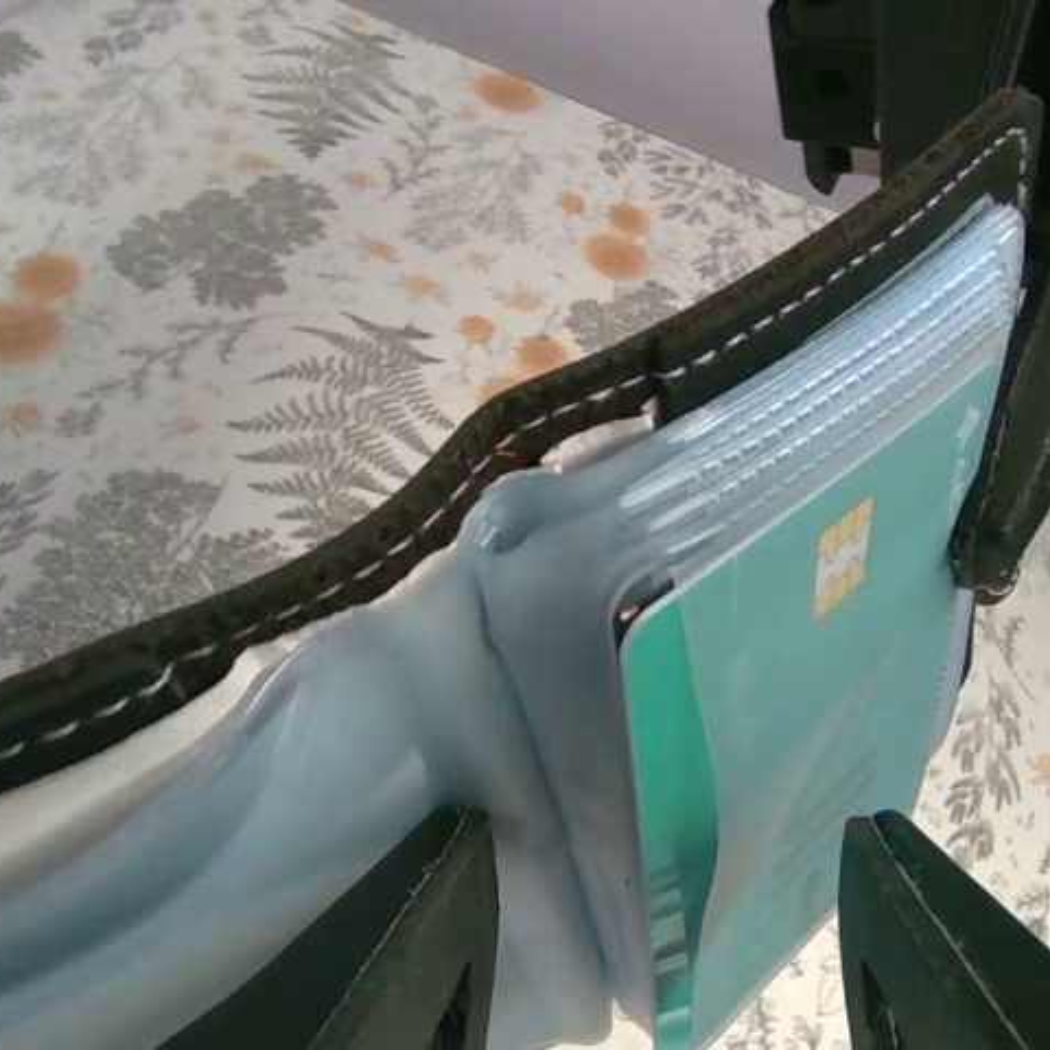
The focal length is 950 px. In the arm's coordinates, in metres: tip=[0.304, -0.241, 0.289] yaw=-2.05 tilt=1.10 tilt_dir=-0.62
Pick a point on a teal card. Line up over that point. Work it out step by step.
Teal card: pixel (788, 677)
Spot straight below the gripper: (671, 864)
Offset right in the image ~ 0.008 m
Offset up in the image ~ 0.014 m
Image right, in the arm's axes = (cos(yaw), sin(yaw)) = (cos(-2.05), sin(-2.05)) = (-0.461, -0.887)
Image up, in the arm's axes = (-sin(yaw), cos(yaw)) = (0.887, -0.461)
Move = offset right * image right + offset up * image up = 0.008 * (-0.461, -0.887) + 0.014 * (0.887, -0.461) = (0.009, -0.014) m
Target = tip + move = (0.304, -0.241) + (0.009, -0.014) = (0.313, -0.255) m
Distance to move = sqrt(0.009**2 + (-0.014)**2) = 0.017 m
Lined up before moving (within 0.02 m)? 0.017 < 0.02, so yes
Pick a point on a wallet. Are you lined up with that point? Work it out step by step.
Wallet: pixel (639, 591)
Spot straight below the gripper: (671, 864)
Offset right in the image ~ -0.011 m
Offset up in the image ~ 0.010 m
Image right, in the arm's axes = (cos(yaw), sin(yaw)) = (cos(-2.05), sin(-2.05)) = (-0.461, -0.887)
Image up, in the arm's axes = (-sin(yaw), cos(yaw)) = (0.887, -0.461)
Move = offset right * image right + offset up * image up = -0.011 * (-0.461, -0.887) + 0.010 * (0.887, -0.461) = (0.014, 0.005) m
Target = tip + move = (0.304, -0.241) + (0.014, 0.005) = (0.318, -0.236) m
Distance to move = sqrt(0.014**2 + 0.005**2) = 0.015 m
Lined up (within 0.02 m)? 0.015 < 0.02, so yes
